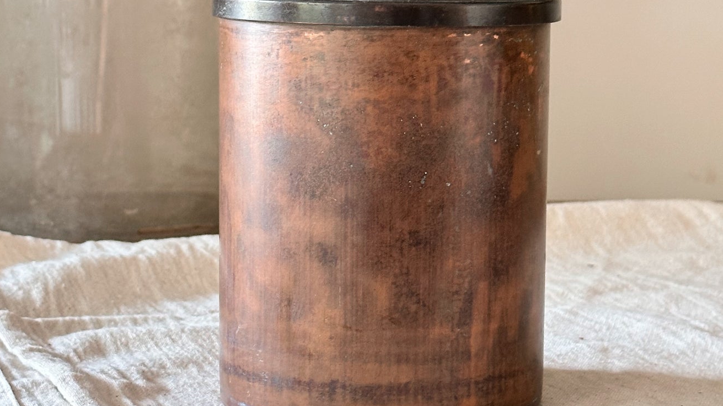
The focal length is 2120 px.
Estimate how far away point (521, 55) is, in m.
0.68
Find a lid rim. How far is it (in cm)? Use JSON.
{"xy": [389, 11], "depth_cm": 65.5}
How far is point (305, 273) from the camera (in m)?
0.68
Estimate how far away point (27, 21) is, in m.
0.96
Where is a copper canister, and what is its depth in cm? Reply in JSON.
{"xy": [384, 172], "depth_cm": 66.7}
